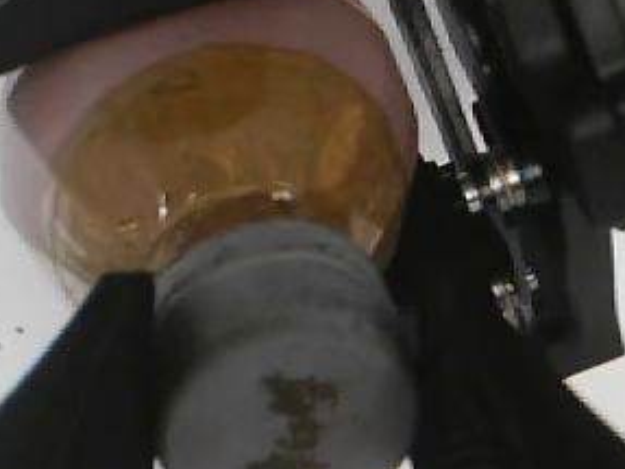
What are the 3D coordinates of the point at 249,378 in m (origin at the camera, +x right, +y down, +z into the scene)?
(-0.006, 0.014, 0.104)

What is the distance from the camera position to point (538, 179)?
5.54 inches

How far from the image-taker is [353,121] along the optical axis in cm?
13.7

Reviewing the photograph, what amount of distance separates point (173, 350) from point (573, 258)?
0.083m

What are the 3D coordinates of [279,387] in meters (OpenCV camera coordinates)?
(-0.003, 0.015, 0.105)

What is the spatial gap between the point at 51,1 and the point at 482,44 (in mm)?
56

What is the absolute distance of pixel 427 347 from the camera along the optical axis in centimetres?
10.7

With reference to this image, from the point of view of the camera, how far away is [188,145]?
0.129 m

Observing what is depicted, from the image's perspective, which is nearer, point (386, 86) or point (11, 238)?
point (386, 86)

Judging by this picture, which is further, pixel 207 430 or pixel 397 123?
pixel 397 123

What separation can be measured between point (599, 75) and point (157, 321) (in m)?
0.058

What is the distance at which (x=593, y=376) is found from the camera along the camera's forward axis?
42.1 centimetres

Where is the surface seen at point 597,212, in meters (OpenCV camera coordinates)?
(0.035, -0.003, 0.134)

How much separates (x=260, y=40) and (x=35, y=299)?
0.234m

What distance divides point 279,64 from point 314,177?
15mm

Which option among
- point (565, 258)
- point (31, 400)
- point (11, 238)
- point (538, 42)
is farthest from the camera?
point (11, 238)

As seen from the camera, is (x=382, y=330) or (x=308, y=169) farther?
(x=308, y=169)

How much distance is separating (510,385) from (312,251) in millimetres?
27

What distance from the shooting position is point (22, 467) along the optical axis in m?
0.083

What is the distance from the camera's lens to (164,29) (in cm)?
13.3

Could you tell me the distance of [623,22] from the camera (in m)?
0.125

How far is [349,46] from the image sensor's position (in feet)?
0.464

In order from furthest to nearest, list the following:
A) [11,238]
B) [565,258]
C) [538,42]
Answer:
1. [11,238]
2. [565,258]
3. [538,42]
